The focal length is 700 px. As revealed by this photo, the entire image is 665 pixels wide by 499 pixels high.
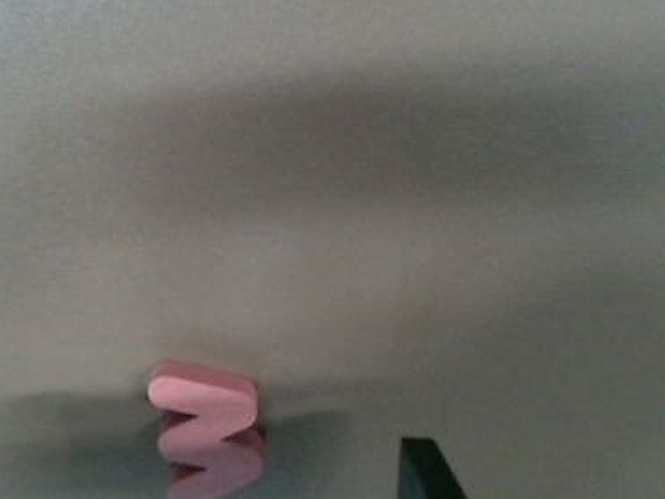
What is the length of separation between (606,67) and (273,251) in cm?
8.3

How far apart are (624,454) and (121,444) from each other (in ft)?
0.410

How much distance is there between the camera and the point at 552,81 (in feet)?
0.511

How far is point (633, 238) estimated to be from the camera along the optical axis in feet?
0.553

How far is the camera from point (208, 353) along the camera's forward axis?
0.551 feet

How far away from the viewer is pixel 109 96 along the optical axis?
148 millimetres

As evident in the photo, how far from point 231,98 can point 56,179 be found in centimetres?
4.4

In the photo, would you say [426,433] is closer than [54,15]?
No

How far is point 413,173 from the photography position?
15.9 cm

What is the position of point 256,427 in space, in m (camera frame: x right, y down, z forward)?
(-0.019, 0.044, 0.175)

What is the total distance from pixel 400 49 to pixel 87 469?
12.8 centimetres

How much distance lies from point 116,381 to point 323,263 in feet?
0.192

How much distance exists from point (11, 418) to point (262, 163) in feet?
0.296

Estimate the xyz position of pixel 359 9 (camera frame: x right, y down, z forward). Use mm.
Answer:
(6, -51, 147)

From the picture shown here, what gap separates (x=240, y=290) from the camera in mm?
164

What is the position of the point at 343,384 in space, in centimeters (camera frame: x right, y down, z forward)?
(0.2, 3.3, 17.3)

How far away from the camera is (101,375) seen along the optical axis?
0.548ft

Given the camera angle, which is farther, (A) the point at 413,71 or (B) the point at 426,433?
(B) the point at 426,433

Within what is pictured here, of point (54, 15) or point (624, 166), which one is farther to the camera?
point (624, 166)

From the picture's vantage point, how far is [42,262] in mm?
157

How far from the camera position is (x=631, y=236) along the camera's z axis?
168 mm
